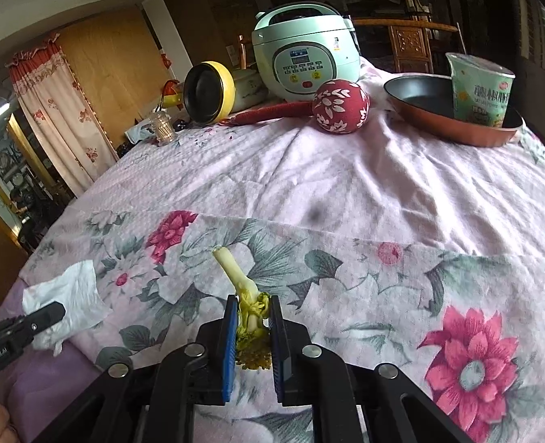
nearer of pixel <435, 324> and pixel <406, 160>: pixel <435, 324>
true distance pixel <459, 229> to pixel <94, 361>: 0.335m
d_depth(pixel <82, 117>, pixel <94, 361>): 1.212m
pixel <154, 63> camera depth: 1.945m
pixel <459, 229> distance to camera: 0.167m
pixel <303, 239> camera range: 0.205m
